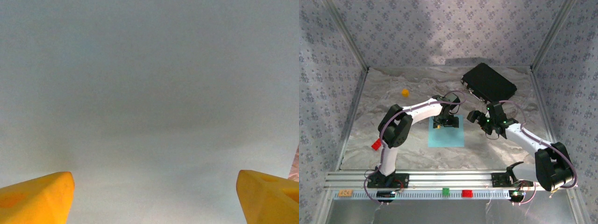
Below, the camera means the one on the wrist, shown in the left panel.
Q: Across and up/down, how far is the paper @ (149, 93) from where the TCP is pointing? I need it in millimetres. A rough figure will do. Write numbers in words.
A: two millimetres to the left, forty-two millimetres up
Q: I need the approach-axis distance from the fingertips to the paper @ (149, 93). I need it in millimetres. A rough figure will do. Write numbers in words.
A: fourteen millimetres
